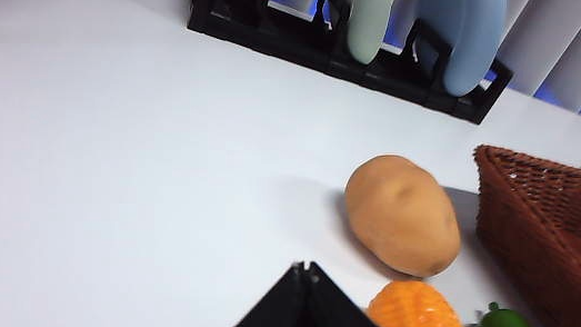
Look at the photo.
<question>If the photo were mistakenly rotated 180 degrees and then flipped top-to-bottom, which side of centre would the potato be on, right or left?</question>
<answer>left</answer>
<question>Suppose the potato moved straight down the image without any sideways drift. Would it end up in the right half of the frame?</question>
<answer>yes</answer>
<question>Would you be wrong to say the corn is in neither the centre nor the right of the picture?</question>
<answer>yes</answer>
